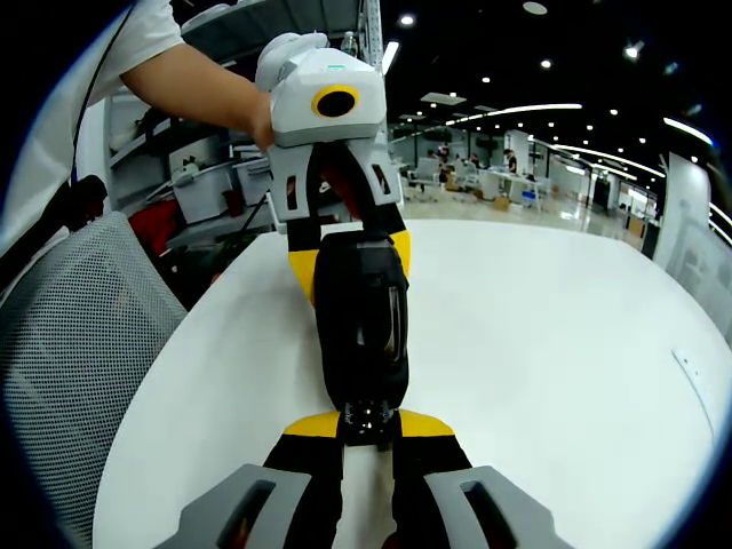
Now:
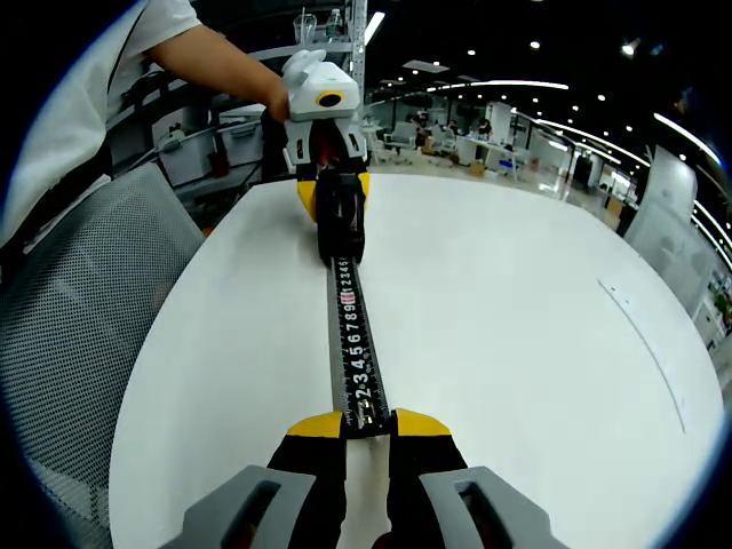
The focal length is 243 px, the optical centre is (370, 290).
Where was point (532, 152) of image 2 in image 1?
[552, 180]
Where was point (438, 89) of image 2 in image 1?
[457, 122]
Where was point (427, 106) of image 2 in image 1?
[447, 141]
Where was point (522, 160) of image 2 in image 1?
[543, 190]
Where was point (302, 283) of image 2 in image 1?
hidden
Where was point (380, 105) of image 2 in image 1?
[401, 142]
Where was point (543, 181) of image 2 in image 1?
[565, 209]
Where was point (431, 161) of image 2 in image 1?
[456, 198]
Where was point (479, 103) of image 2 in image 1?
[497, 133]
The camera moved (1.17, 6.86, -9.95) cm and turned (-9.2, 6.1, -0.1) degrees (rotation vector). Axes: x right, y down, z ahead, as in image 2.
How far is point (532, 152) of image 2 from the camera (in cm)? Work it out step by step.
In image 1: (552, 180)
Lens distortion: too large to triangulate
Depth by eye ≈ 399.5 cm
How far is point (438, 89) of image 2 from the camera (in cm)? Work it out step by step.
In image 1: (457, 122)
Lens distortion: too large to triangulate
Depth by eye ≈ 392.5 cm
